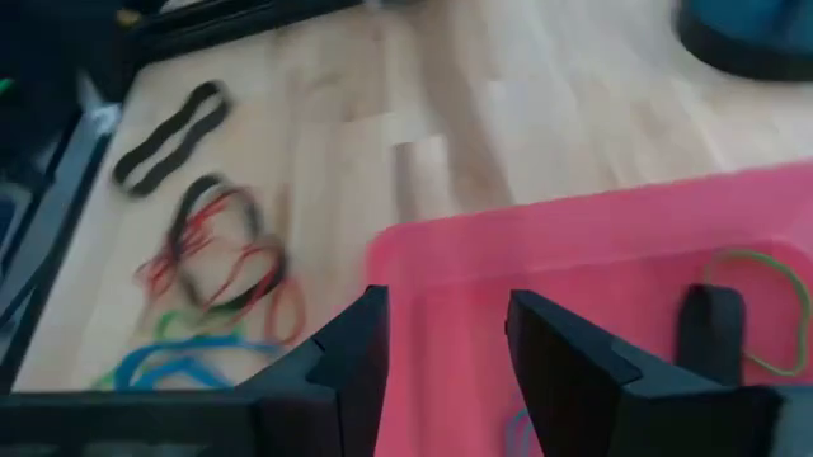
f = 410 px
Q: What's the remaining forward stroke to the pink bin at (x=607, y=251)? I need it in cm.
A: 13.5 cm
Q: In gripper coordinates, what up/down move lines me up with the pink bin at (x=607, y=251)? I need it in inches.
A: down: 1.8 in
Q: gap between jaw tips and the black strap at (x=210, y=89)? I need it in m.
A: 0.442 m
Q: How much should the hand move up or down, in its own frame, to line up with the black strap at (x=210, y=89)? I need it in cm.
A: up: 4.2 cm
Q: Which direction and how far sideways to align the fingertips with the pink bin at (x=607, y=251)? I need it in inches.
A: right: 4.3 in
